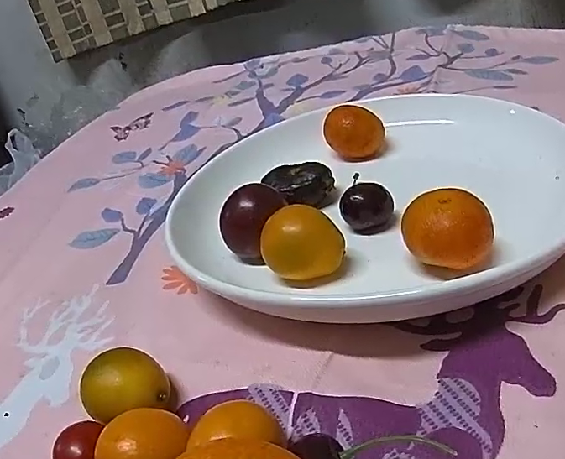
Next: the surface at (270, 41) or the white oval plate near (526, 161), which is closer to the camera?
The white oval plate near (526, 161).
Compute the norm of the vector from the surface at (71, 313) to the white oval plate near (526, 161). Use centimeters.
Roughly 31.2 cm.
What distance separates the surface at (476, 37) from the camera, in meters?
Roughly 0.587 m.
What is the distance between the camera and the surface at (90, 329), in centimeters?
Roughly 29.2 cm.
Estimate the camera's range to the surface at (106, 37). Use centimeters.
Roughly 119.4 cm.
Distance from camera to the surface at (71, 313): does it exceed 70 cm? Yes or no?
No.
